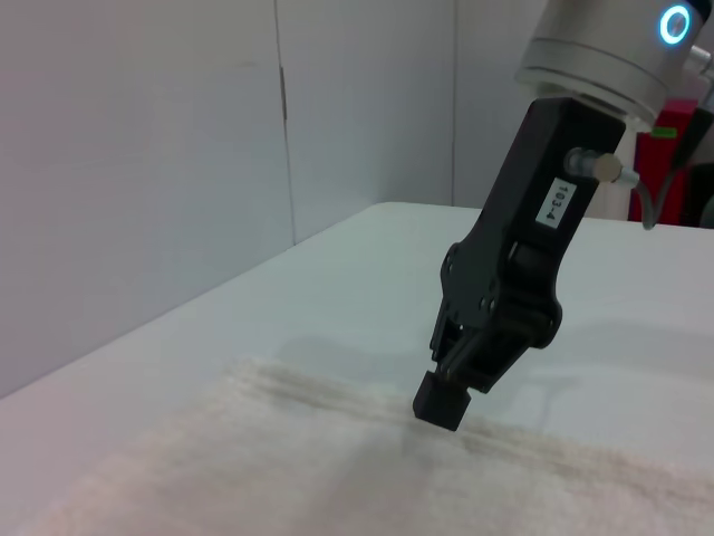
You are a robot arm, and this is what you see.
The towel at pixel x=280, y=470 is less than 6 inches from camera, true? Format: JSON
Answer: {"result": false}
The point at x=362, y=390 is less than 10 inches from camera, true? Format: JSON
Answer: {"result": false}
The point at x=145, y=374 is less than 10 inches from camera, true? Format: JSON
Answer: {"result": false}
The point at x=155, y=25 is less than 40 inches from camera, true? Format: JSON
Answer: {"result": true}
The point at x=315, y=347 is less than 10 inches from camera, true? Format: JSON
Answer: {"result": false}
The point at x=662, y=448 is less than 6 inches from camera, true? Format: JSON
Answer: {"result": false}
